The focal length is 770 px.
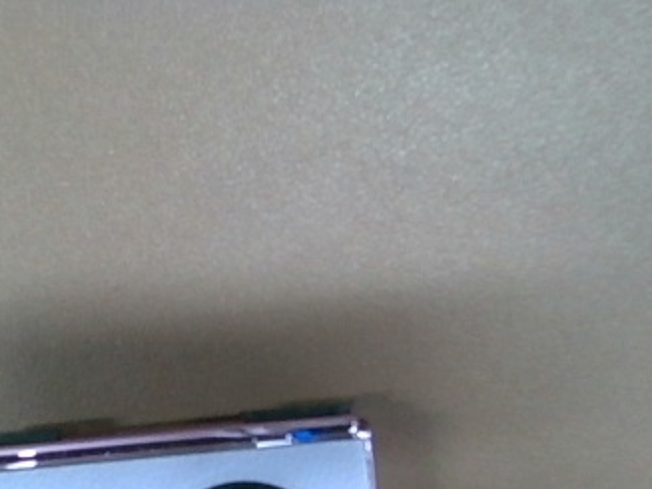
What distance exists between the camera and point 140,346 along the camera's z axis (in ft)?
0.46

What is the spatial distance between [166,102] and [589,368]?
0.293ft

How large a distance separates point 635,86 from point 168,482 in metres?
0.10

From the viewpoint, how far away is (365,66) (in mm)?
140

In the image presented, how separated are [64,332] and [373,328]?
2.27 inches

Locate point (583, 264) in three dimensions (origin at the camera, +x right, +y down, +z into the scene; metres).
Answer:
(0.045, 0.004, 0.141)

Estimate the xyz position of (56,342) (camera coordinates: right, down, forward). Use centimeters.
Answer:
(-5.1, 1.8, 14.0)

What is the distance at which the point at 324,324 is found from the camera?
0.14m

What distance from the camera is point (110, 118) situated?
0.460 ft

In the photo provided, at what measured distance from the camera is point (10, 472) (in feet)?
0.41

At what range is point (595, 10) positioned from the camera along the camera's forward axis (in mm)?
141

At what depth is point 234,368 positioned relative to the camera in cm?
14.1

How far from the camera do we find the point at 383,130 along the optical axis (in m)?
0.14

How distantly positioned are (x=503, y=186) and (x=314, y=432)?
54mm

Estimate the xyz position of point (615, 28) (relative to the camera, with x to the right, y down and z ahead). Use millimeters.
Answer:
(49, -36, 141)

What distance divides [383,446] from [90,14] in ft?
0.31

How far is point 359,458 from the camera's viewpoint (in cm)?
12.6

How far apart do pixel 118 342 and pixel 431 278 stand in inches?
2.31
